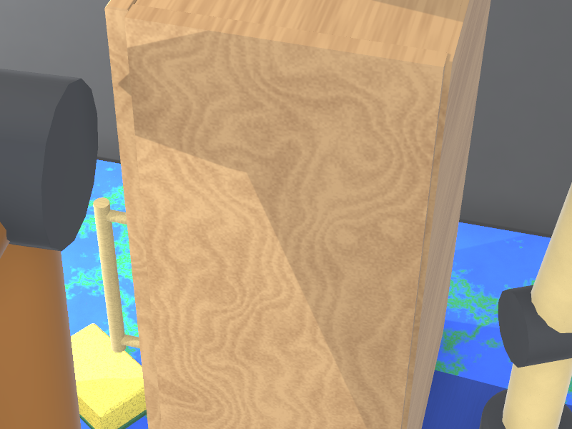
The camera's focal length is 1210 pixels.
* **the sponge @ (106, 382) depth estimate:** 1058 millimetres
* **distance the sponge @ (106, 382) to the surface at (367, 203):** 442 millimetres
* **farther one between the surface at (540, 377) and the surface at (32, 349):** the surface at (540, 377)
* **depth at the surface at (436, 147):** 667 millimetres
